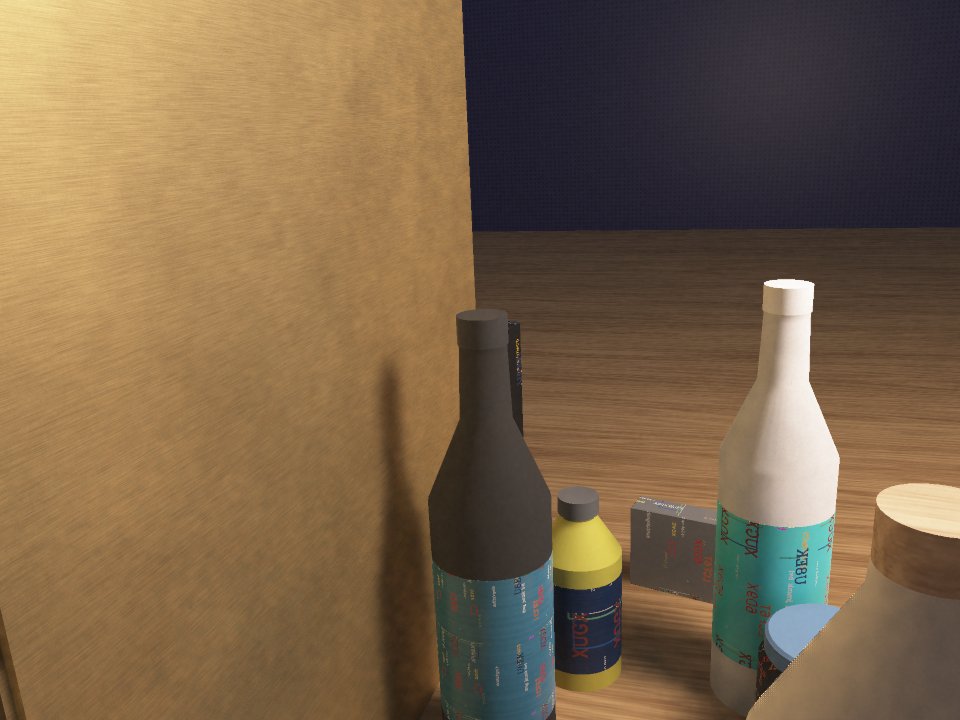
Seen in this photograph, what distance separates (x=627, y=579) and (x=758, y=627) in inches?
8.16

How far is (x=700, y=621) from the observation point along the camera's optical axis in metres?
0.682

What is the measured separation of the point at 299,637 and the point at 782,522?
0.308 metres

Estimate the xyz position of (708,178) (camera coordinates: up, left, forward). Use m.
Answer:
(0.652, -0.821, 2.934)

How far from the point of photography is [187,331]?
318mm

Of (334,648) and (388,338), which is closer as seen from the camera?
(334,648)

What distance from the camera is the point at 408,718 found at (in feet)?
1.848

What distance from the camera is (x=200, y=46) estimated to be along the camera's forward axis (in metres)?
0.318

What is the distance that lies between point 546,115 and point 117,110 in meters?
2.886

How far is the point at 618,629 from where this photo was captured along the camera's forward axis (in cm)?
60.7

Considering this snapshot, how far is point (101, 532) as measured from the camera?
0.915 ft

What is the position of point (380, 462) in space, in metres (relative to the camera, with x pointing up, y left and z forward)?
(-0.063, 0.061, 0.499)

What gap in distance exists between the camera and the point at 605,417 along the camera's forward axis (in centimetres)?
115.7

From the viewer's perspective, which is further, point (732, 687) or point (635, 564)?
point (635, 564)

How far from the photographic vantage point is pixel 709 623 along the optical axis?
0.679 metres

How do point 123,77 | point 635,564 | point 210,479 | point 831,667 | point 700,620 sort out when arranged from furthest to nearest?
point 635,564 > point 700,620 > point 210,479 > point 123,77 > point 831,667

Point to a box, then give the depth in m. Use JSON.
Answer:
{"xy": [673, 548], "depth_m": 0.710}

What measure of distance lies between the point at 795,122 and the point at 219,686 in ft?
9.508
